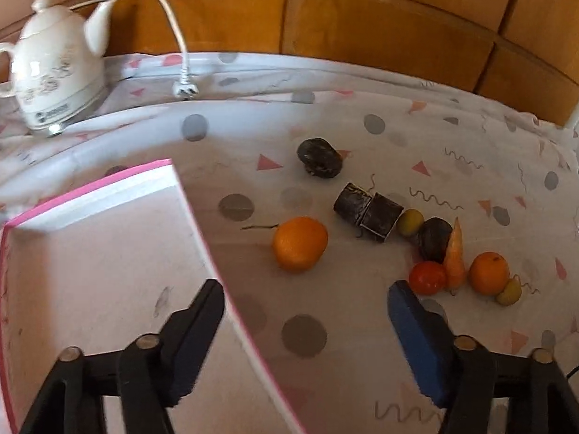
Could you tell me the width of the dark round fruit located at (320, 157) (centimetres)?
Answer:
About 4.5 centimetres across.
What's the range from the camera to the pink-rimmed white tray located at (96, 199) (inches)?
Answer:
7.9 inches from the camera.
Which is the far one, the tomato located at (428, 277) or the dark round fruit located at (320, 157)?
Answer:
My answer is the dark round fruit.
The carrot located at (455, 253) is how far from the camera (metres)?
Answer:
0.205 metres, roughly.
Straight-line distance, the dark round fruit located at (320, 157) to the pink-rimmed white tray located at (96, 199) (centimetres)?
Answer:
About 20.4 centimetres, straight-line.
